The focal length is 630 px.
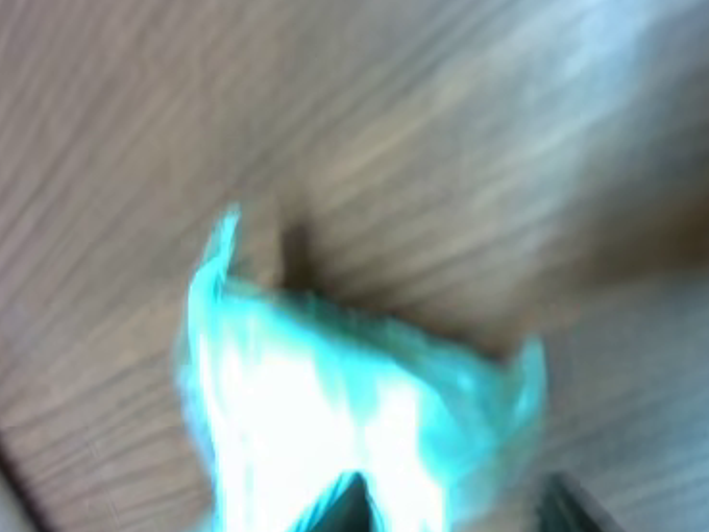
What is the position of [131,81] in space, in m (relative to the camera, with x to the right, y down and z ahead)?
(-0.053, -0.045, 0.163)

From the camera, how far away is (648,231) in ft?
0.354

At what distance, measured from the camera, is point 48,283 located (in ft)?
0.678

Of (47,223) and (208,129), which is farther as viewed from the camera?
(47,223)

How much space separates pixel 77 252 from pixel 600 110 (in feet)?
0.502

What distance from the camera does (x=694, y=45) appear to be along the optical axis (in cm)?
9.6

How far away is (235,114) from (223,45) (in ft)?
0.049

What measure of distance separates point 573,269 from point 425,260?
32 millimetres

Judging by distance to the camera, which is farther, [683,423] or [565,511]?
[683,423]

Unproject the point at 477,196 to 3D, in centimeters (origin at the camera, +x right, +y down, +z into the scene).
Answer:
(2.5, -1.4, 12.4)

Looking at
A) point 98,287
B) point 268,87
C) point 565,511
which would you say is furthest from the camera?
point 98,287

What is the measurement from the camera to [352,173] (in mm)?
138

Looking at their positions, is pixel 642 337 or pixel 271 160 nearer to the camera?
pixel 642 337

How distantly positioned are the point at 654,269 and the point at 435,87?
5.5 cm

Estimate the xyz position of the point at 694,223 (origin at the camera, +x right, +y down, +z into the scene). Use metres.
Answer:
(0.061, -0.008, 0.103)

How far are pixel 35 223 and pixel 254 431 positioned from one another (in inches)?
3.64

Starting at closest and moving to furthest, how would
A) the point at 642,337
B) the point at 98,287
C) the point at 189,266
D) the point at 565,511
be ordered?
1. the point at 565,511
2. the point at 642,337
3. the point at 189,266
4. the point at 98,287

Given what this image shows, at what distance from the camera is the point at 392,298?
14.2 cm

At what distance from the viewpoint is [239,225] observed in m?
0.160

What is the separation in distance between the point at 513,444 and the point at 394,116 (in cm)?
7.7

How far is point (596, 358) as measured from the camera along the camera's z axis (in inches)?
4.76

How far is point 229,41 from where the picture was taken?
0.145 metres

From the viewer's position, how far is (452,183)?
0.413ft
